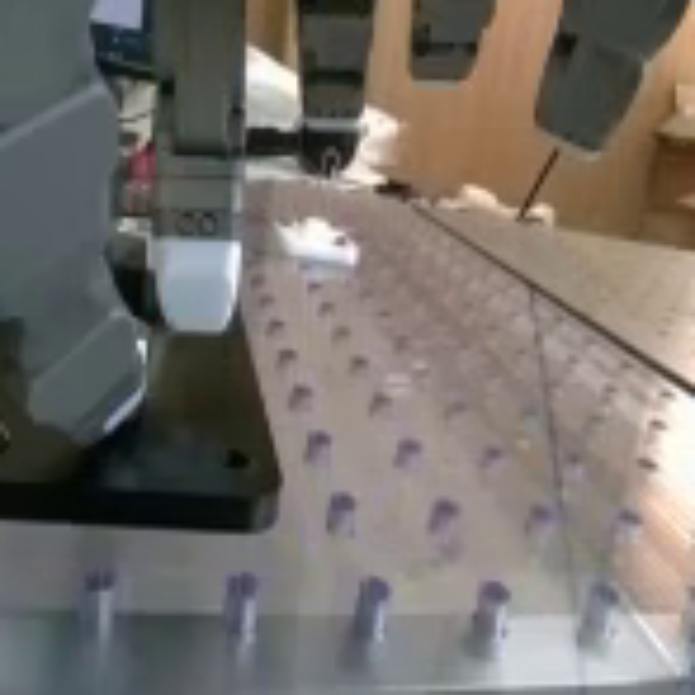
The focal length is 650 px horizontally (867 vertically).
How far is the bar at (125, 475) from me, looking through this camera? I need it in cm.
about 12 centimeters
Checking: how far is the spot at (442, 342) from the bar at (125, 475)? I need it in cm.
about 16 centimeters
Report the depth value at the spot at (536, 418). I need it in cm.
about 21 centimeters
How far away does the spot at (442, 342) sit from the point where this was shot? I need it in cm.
about 26 centimeters
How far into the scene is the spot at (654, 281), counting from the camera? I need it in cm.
about 48 centimeters
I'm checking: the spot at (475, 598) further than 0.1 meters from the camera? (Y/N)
Y
